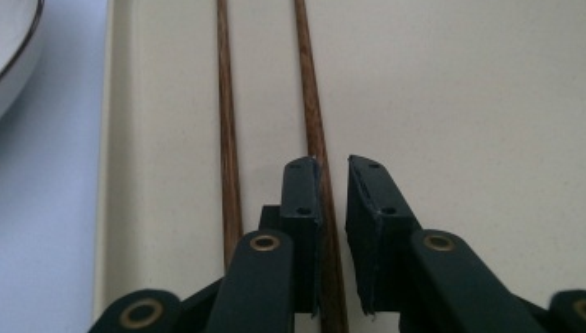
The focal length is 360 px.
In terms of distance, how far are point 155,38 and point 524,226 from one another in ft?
0.554

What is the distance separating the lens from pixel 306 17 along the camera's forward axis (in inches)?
6.91

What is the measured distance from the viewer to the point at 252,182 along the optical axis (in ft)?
0.407

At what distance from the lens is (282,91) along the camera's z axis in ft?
0.486

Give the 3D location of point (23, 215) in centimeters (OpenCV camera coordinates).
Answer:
(-9.1, 1.6, 12.0)

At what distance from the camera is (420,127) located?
13.9 cm

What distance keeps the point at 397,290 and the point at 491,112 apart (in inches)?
3.95

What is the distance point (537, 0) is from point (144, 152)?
0.205 m

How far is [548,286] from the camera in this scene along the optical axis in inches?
3.66

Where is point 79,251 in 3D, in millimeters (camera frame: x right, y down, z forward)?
(-68, 27, 114)

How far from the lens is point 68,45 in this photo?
0.167 m

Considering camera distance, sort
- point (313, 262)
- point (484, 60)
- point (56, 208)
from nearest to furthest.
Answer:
point (313, 262)
point (56, 208)
point (484, 60)

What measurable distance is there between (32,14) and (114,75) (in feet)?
0.153

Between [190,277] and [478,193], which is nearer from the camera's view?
[190,277]

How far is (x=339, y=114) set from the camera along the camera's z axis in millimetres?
141

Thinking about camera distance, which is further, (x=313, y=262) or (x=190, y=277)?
(x=190, y=277)

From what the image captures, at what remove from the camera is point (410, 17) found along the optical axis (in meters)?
0.176

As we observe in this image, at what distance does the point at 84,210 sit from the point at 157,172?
27mm

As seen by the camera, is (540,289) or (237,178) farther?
(237,178)

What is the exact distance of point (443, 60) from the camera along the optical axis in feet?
0.523

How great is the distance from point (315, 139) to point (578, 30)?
5.80 inches

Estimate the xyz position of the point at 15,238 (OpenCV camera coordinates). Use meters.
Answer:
(-0.090, 0.023, 0.116)

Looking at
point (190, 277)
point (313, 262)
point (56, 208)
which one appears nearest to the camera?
point (313, 262)
